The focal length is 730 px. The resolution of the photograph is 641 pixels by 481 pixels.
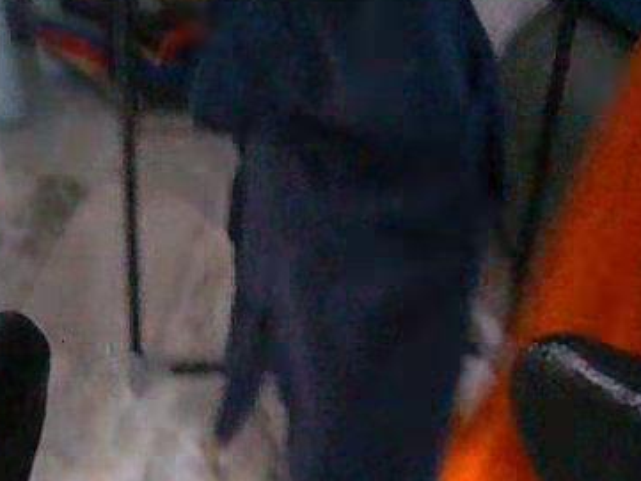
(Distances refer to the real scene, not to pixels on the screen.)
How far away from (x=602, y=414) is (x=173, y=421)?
90.6cm

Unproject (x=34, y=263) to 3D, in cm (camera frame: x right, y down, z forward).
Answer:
(-45.6, 3.5, 111.7)

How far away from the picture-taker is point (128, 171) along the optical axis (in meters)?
0.858

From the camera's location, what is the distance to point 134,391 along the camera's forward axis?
3.135 feet

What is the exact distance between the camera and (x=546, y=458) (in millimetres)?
94

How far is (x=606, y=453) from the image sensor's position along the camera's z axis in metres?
0.081

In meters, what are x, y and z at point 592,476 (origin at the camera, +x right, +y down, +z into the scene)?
(0.031, 0.027, 0.083)

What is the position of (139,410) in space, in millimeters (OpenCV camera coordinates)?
(-242, 227, 935)

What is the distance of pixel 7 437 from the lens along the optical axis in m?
0.080

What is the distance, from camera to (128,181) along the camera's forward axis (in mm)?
861

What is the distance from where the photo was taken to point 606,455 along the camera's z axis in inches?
3.19

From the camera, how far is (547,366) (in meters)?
0.095

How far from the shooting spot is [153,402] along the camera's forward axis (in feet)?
3.113
